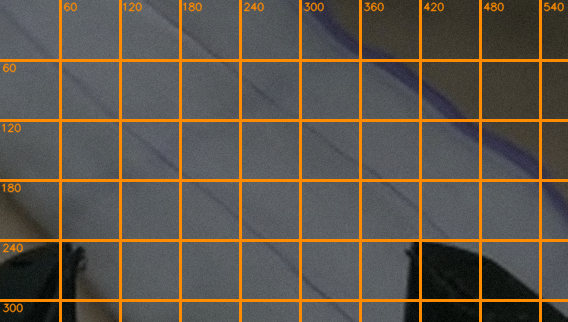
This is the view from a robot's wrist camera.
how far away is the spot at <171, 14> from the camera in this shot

Roughly 23.1 cm.

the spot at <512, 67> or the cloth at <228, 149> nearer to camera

Pretty sure it's the cloth at <228, 149>.

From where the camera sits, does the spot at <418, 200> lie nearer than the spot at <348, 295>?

nope

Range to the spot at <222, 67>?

22.2 cm, roughly.

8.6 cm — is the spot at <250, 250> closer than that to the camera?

nope

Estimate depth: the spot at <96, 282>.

It's roughly 15.8 cm from the lens.

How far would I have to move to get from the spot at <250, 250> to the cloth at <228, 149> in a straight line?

Looks like 3.4 cm.

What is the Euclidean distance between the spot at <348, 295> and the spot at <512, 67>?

Best guess: 13.3 cm.

